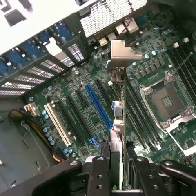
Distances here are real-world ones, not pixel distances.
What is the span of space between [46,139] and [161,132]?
0.708 ft

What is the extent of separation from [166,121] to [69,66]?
20.6cm

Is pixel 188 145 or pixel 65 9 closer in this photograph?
pixel 65 9

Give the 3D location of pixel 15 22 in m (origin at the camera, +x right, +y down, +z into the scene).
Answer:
(-0.149, -0.137, 0.303)

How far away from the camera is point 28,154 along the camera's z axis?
248 millimetres

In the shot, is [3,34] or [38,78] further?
[38,78]

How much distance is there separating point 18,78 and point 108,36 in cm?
16.2

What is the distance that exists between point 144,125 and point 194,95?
0.363ft

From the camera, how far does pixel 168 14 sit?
0.965 ft

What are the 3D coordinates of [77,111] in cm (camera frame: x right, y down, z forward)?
(-3.7, 2.5, 30.1)

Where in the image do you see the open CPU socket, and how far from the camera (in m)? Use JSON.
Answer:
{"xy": [170, 104], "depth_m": 0.295}

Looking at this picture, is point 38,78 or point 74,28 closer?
point 74,28

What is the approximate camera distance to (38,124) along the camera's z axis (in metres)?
0.31

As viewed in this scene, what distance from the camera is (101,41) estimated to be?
28.6 cm

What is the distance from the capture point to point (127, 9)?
24.1 centimetres

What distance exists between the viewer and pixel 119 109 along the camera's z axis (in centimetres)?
14.9

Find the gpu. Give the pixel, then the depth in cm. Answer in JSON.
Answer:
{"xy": [118, 123], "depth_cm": 15.1}

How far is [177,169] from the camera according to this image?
91 millimetres

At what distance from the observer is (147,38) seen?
29.8 cm
